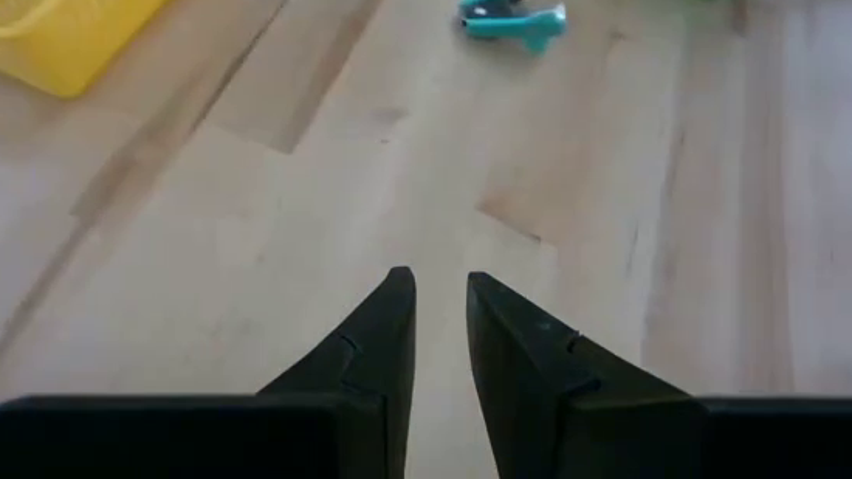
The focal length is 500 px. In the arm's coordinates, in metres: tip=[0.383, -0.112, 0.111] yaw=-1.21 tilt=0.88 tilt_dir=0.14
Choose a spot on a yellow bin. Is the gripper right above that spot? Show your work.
Yellow bin: pixel (39, 11)
Where the gripper would land: (353, 377)
Error right in the image ≈ -0.127 m
Error up in the image ≈ 0.107 m
Image right, in the arm's axes = (cos(yaw), sin(yaw)) = (cos(-1.21), sin(-1.21)) = (0.353, -0.936)
Image up, in the arm's axes = (-sin(yaw), cos(yaw)) = (0.936, 0.353)
Move = error right * image right + error up * image up = -0.127 * (0.353, -0.936) + 0.107 * (0.936, 0.353) = (0.055, 0.157) m
Goal = tip + move = (0.383, -0.112) + (0.055, 0.157) = (0.438, 0.045) m
Length of the move = sqrt(0.055^2 + 0.157^2) = 0.166 m
Lined up (within 0.02 m)? 0.166 >= 0.02, so no
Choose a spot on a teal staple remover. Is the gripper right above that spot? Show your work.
Teal staple remover: pixel (496, 16)
Where the gripper would land: (353, 377)
Error right in the image ≈ 0.068 m
Error up in the image ≈ 0.195 m
Image right, in the arm's axes = (cos(yaw), sin(yaw)) = (cos(-1.21), sin(-1.21)) = (0.353, -0.936)
Image up, in the arm's axes = (-sin(yaw), cos(yaw)) = (0.936, 0.353)
Move = error right * image right + error up * image up = 0.068 * (0.353, -0.936) + 0.195 * (0.936, 0.353) = (0.207, 0.005) m
Goal = tip + move = (0.383, -0.112) + (0.207, 0.005) = (0.590, -0.107) m
Length of the move = sqrt(0.207^2 + 0.005^2) = 0.207 m
Lined up (within 0.02 m)? 0.207 >= 0.02, so no
